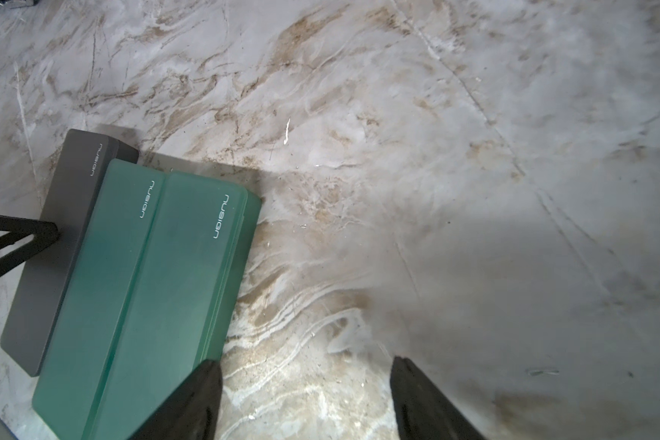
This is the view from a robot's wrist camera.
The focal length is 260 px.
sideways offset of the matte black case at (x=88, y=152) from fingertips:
Left 19.4 cm
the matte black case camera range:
22.5 cm
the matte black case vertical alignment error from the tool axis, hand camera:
Up 4.1 cm
